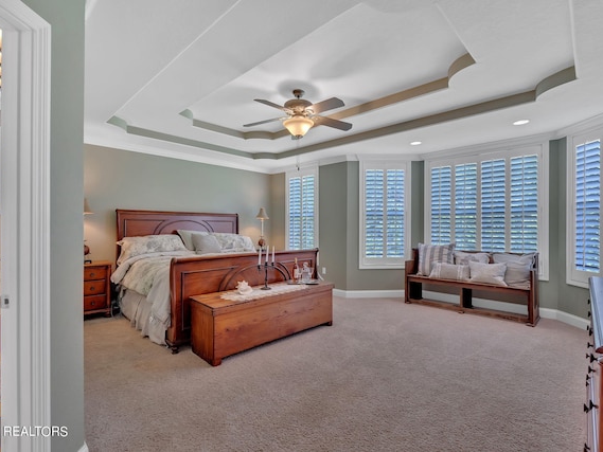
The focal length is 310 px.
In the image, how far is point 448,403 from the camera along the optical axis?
214cm

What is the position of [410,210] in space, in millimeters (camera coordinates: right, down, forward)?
(1921, -279, 5368)

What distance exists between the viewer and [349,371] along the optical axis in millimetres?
2644

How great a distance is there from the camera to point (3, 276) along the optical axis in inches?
49.2

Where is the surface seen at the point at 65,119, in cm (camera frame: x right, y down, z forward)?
(-108, -49, 145)

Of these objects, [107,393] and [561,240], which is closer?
[107,393]

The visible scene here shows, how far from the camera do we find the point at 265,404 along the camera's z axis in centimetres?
216

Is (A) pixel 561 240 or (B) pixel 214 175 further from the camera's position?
(B) pixel 214 175

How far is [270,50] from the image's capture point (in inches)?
85.0

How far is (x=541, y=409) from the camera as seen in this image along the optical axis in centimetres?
205

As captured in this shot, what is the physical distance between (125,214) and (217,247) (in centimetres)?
142

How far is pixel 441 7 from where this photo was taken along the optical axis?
1.74 m

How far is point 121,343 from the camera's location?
3.29 metres

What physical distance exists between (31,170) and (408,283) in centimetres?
474

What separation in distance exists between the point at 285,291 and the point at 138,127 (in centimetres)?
308

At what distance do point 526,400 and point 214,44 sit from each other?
10.9 feet

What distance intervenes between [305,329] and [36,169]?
9.83 ft

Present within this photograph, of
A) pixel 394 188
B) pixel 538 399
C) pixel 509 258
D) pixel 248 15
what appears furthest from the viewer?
pixel 394 188

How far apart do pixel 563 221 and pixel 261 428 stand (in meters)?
4.43

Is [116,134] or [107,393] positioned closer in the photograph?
[107,393]

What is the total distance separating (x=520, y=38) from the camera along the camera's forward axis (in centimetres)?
204

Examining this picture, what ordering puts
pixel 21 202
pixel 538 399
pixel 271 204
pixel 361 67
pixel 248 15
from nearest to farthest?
1. pixel 21 202
2. pixel 248 15
3. pixel 538 399
4. pixel 361 67
5. pixel 271 204

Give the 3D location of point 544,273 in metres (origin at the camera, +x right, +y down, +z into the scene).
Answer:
(3.36, 0.66, 4.16)
